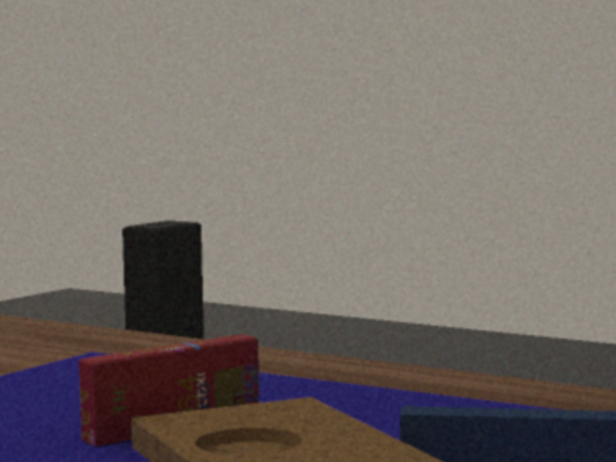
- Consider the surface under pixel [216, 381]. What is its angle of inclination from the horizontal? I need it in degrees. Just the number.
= 90
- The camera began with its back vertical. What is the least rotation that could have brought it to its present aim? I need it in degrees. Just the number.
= 6
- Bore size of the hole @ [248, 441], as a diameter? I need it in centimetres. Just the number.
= 3.1
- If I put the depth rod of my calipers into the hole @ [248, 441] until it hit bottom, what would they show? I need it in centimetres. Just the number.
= 0.4
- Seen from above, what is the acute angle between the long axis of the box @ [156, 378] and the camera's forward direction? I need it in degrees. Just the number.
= 51
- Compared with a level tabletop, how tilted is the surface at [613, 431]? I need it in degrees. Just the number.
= 90
